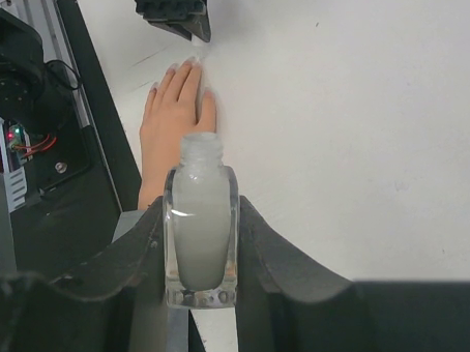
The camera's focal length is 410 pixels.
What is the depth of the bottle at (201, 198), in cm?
11.5
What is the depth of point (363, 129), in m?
0.42
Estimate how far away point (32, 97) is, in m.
0.45
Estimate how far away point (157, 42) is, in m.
0.56
